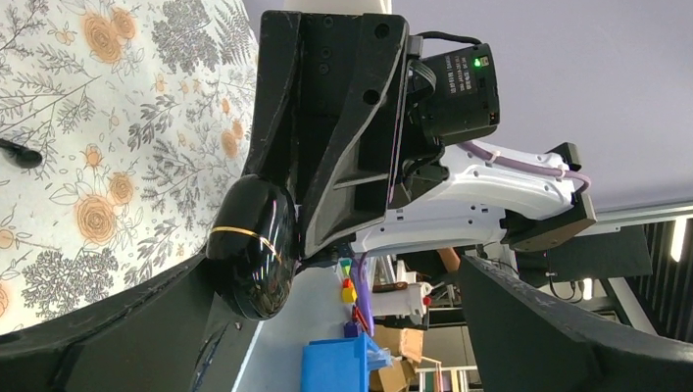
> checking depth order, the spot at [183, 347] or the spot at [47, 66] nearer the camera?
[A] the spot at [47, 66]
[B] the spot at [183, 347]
B
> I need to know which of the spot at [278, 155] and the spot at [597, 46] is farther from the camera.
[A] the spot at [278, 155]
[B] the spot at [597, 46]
B
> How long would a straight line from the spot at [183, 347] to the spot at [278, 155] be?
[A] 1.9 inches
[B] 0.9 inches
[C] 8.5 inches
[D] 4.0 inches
D
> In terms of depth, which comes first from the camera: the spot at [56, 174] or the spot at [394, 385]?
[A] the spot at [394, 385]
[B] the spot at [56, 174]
B
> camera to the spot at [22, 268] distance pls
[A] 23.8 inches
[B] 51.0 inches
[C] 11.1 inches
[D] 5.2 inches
C
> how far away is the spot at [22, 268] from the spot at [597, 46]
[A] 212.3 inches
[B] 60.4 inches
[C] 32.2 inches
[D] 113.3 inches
C
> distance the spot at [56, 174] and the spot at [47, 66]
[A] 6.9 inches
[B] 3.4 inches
B
